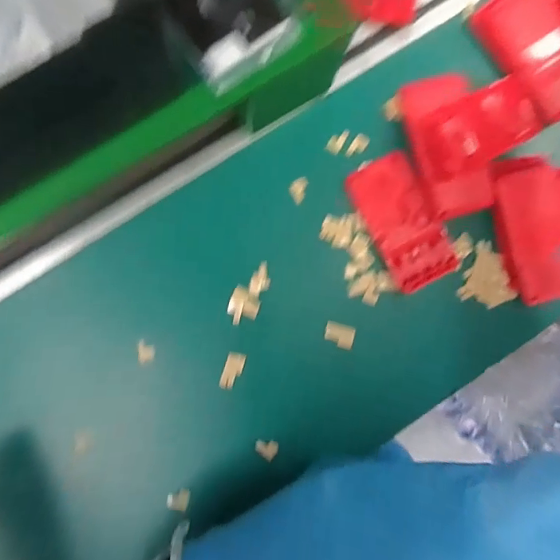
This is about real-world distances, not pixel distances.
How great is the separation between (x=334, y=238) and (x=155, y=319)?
217 millimetres

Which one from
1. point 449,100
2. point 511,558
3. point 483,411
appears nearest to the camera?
point 511,558

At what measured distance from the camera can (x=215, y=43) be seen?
31.6 cm

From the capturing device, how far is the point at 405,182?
42.9cm

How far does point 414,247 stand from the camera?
0.430 m

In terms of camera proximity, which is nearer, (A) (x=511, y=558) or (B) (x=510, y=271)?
(A) (x=511, y=558)

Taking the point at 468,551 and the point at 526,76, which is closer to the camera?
the point at 468,551

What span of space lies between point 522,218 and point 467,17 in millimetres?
202

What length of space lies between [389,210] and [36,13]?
30.7 centimetres

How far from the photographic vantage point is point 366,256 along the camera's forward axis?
1.412 feet

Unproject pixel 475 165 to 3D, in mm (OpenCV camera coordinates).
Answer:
(176, -103, 414)

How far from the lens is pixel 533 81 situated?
0.432m

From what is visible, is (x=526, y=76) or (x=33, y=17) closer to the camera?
(x=33, y=17)

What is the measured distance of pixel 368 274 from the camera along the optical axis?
43.1 centimetres

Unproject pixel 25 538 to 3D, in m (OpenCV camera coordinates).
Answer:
(-0.231, 0.235, 0.419)

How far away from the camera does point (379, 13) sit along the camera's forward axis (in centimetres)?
43.2

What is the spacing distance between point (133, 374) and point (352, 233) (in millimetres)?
281

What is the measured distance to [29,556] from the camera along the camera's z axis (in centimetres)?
41.7

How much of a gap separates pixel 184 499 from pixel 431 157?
1.243 ft

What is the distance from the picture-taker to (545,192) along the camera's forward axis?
0.433 metres

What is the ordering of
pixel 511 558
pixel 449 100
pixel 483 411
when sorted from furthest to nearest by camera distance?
pixel 483 411, pixel 449 100, pixel 511 558

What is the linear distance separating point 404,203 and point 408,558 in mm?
291

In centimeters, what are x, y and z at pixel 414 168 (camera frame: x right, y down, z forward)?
(12.5, -10.3, 42.8)
